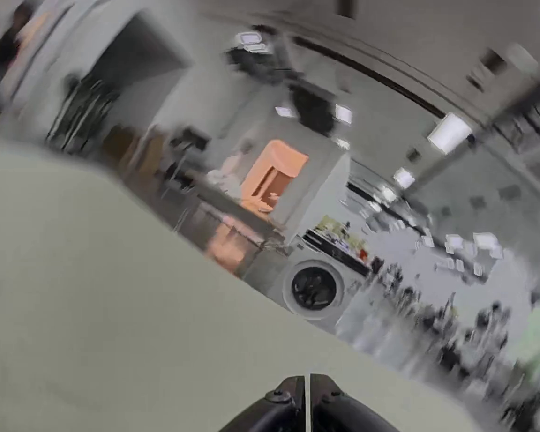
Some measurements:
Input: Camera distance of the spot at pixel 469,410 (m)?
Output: 1.93
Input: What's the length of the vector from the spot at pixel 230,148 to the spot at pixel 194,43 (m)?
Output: 2.81
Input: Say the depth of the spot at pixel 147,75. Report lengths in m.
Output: 5.31
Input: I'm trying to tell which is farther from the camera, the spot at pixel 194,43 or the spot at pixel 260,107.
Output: spot at pixel 260,107
